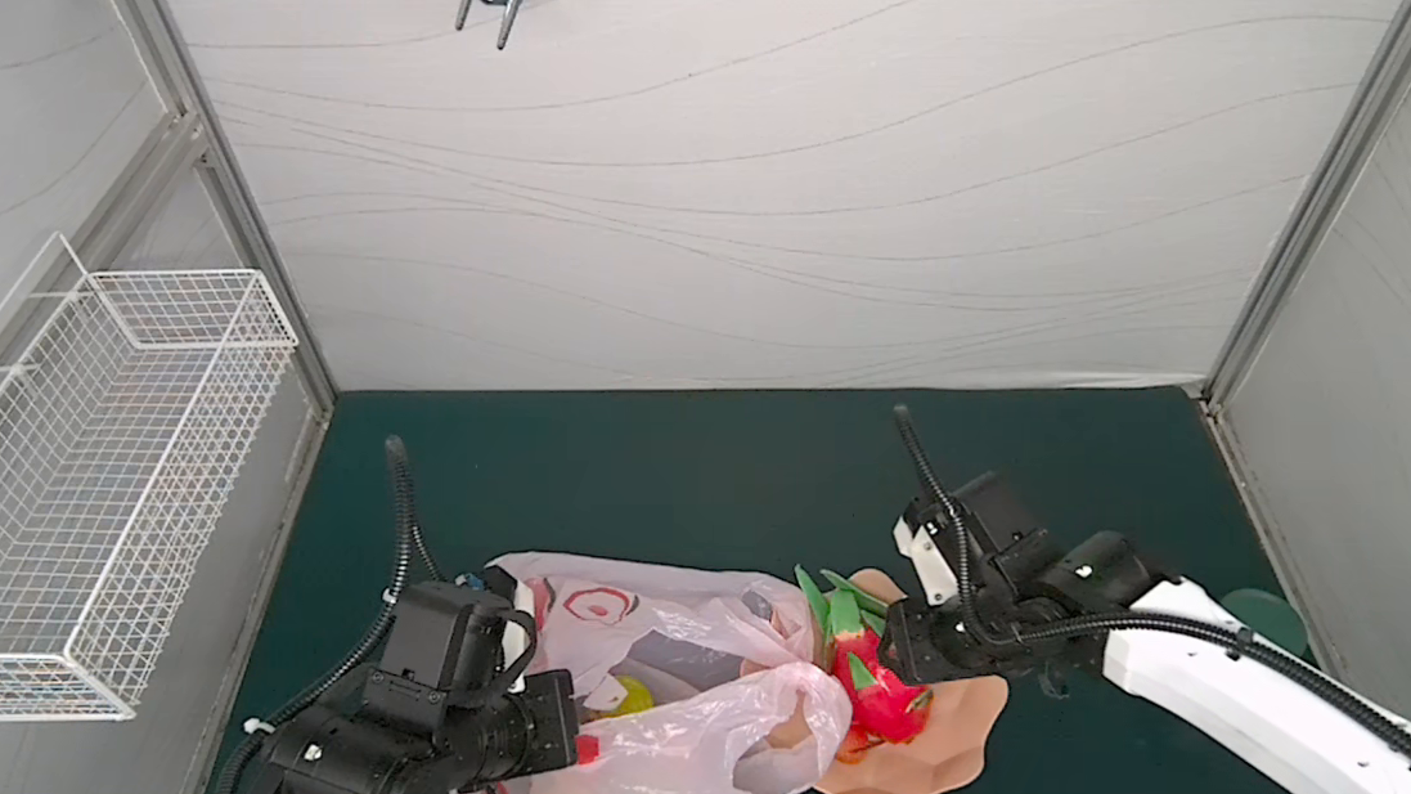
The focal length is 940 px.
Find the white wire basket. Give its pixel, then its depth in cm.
(93, 443), 75.9 cm
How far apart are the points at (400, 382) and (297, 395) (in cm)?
13.3
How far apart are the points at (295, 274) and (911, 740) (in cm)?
88.6
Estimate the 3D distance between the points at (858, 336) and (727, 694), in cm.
64.3
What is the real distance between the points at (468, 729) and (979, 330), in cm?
87.2
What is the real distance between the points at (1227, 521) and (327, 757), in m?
1.028
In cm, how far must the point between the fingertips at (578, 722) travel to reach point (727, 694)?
12.5
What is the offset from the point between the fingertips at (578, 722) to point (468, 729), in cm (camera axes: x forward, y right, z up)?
-16.0, -4.0, 3.7
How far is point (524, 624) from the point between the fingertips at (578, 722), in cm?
19.5
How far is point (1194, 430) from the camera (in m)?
1.230
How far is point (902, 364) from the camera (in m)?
1.255
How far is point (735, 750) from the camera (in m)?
0.701
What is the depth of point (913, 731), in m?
0.902
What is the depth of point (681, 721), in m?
0.713
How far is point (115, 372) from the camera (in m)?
0.804
